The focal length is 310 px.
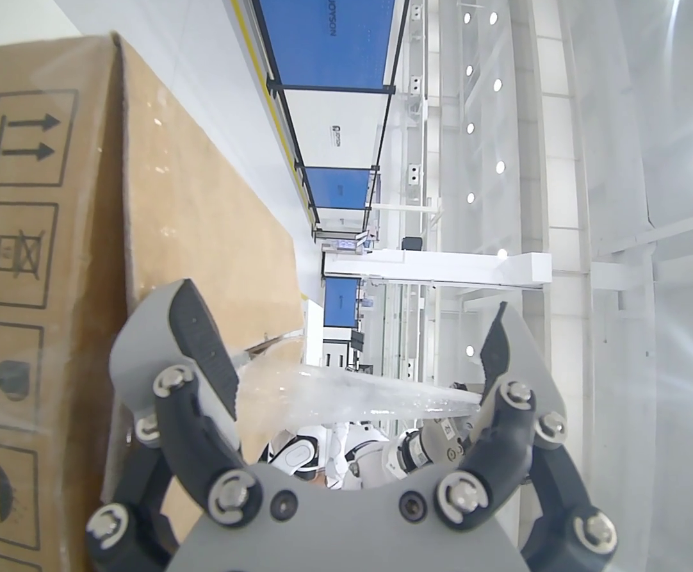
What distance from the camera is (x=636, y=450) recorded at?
3298 mm

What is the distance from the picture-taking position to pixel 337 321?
23.674 feet

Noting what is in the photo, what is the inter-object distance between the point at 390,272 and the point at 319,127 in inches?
119.23

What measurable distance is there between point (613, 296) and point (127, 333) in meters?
5.42

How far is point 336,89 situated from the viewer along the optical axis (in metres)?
2.95

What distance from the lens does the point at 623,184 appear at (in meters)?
3.78

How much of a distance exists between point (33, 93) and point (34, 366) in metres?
0.09

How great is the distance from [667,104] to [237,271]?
16.787ft

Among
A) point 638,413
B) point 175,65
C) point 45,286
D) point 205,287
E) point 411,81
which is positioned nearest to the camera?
point 45,286

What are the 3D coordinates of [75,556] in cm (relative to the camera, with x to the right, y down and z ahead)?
(-8.7, 8.6, 8.7)

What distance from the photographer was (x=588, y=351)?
14.166 feet

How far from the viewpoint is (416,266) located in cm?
553.1

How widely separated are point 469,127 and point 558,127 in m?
2.11

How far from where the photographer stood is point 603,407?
390.2 centimetres

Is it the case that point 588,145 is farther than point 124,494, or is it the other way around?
point 588,145

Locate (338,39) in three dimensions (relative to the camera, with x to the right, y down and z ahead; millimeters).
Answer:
(-69, -1964, 2392)

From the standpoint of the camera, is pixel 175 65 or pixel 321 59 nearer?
pixel 175 65

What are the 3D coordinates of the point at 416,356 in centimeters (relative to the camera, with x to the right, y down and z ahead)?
(158.1, 158.5, 684.5)

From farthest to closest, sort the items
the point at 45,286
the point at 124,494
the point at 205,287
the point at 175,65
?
the point at 175,65, the point at 205,287, the point at 45,286, the point at 124,494

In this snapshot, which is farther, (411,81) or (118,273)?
(411,81)

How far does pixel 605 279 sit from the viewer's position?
4095 millimetres

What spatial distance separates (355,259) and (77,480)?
6.23m

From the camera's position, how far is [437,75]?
6260 millimetres
